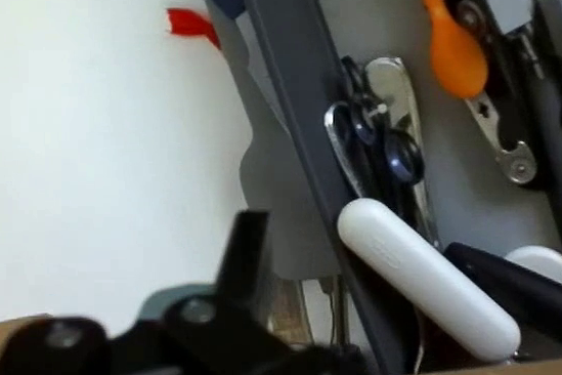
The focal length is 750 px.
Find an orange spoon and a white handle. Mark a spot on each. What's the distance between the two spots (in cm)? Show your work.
Orange spoon: pixel (458, 52), depth ≈ 34.5 cm
White handle: pixel (385, 242), depth ≈ 36.5 cm
Difference in the image plane ≈ 9.5 cm
Depth difference = 36.5 - 34.5 = 2.0 cm
Straight-line distance = √(difference in the image plane² + depth difference²) = √(9.5² + 2.0²) = 9.7 cm
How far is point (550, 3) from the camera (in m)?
0.326
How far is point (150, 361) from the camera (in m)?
0.112
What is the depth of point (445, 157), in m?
0.390
